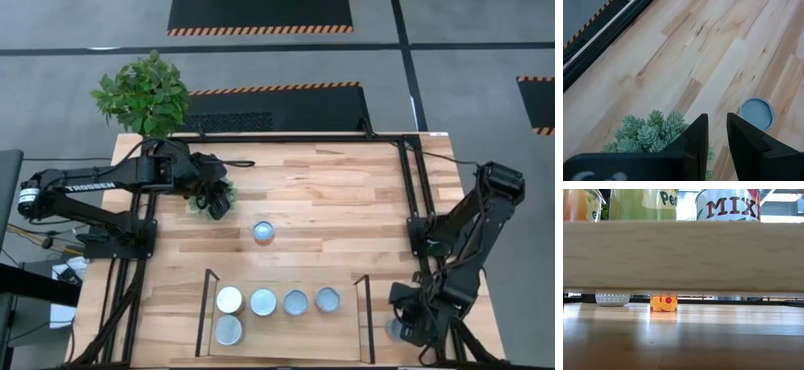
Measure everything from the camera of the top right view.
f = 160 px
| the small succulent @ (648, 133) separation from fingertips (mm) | 98 |
